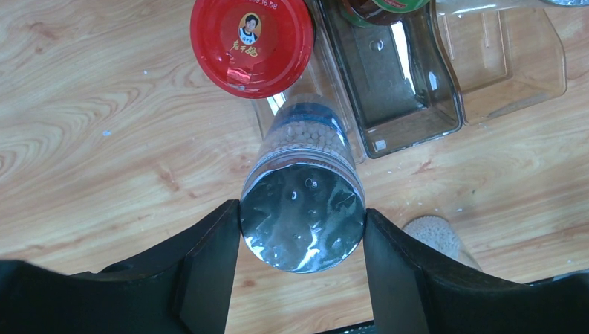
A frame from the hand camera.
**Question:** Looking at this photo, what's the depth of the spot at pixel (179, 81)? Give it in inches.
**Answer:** About 12.6 in.

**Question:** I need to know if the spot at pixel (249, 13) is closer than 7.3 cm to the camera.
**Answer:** No.

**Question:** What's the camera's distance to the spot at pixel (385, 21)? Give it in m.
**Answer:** About 0.197 m.

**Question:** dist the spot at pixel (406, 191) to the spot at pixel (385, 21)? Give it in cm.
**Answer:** About 20.8 cm.

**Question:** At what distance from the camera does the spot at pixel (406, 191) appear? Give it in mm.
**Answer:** About 355 mm.

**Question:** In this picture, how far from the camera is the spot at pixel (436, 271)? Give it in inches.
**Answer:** About 2.7 in.

